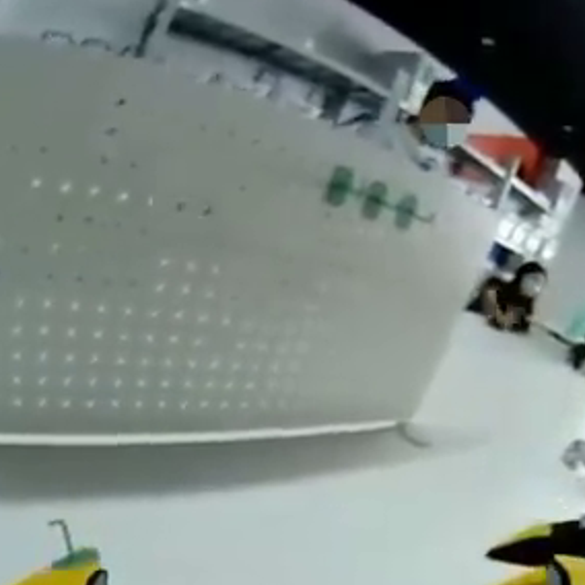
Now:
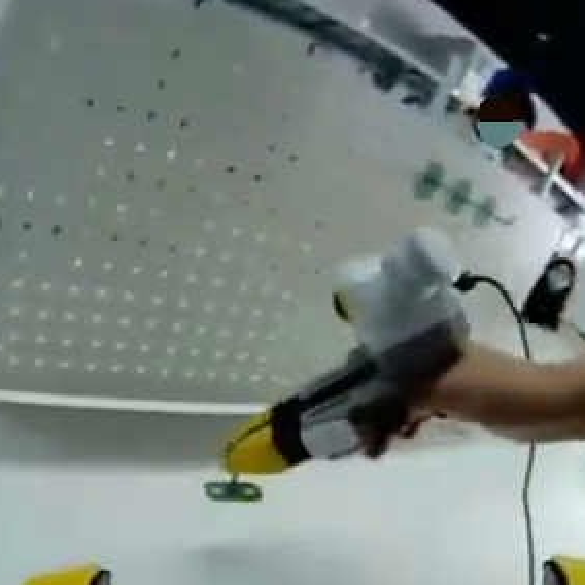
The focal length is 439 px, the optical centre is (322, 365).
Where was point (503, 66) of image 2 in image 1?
[449, 75]
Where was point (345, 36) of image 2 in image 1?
[291, 60]
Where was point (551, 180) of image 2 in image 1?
[509, 184]
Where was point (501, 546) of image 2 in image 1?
[475, 552]
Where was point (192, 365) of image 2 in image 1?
[141, 396]
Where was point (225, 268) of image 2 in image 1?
[162, 299]
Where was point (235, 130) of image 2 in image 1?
[155, 160]
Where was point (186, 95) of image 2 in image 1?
[104, 131]
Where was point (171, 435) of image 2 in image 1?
[125, 468]
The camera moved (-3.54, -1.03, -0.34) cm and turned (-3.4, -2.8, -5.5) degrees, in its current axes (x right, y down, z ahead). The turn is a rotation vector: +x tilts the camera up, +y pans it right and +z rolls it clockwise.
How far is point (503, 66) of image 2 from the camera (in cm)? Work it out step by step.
Same point in image 1: (449, 75)
Lens distortion: too large to triangulate
Depth by eye ≈ 304.2 cm
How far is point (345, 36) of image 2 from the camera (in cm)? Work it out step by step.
Same point in image 1: (291, 60)
Lens distortion: too large to triangulate
Depth by eye ≈ 209.7 cm
